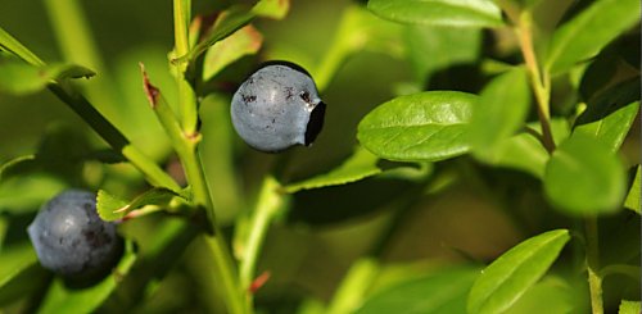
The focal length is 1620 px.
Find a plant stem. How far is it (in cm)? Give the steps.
Pixel: (537, 78)
Endpoints: (523, 13), (552, 150)
Size in the image = √((552 − 523)² + (150 − 13)²) = 140 px
Physical size ≈ 1.1 cm
Distance from the camera = focal length × physical size / size in the image = 1620 × 1.1 / 140 = 12.7 cm
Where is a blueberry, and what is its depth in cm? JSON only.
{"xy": [75, 236], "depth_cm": 14.7}
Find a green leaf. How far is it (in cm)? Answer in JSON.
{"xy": [419, 127], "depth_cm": 12.9}
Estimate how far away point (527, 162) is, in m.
0.154
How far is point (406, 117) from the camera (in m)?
0.130
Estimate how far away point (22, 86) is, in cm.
11.8
